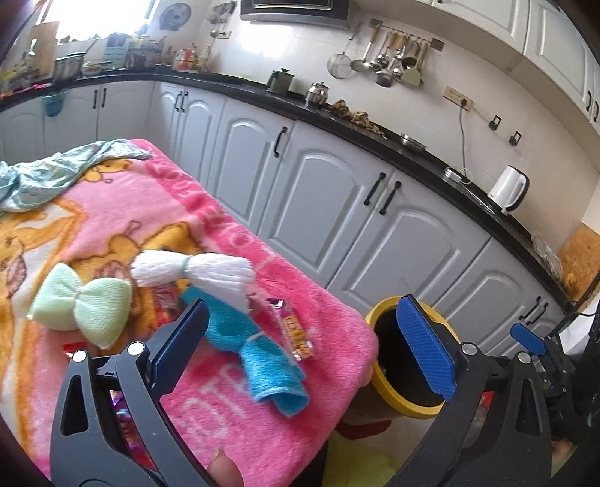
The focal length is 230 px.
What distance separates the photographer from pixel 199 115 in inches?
39.26

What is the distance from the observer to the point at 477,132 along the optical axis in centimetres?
82.9

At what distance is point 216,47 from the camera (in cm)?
137.7

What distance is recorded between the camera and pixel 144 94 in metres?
1.087

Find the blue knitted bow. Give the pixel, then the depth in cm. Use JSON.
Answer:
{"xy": [259, 360], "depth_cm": 17.8}

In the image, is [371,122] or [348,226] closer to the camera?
[348,226]

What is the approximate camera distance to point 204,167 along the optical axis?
1.110 m

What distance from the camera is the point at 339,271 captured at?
90.9cm

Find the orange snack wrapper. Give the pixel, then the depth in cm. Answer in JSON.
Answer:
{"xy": [296, 332], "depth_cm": 24.5}

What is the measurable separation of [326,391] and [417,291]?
2.248 ft

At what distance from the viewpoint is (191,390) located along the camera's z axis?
164mm

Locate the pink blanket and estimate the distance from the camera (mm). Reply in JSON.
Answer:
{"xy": [319, 405], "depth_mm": 193}

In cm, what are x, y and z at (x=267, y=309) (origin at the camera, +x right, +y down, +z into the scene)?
(-4.1, 8.8, 27.6)

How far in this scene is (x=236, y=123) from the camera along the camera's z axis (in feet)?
2.957

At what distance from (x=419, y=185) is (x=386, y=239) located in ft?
0.713

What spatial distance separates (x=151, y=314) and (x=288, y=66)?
1564mm

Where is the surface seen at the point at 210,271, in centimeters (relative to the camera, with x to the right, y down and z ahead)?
(-7.9, 2.9, 19.2)

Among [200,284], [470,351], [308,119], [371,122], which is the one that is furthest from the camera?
[371,122]

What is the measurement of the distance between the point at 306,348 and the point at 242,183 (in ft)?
2.967

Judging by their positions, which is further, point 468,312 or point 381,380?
point 468,312
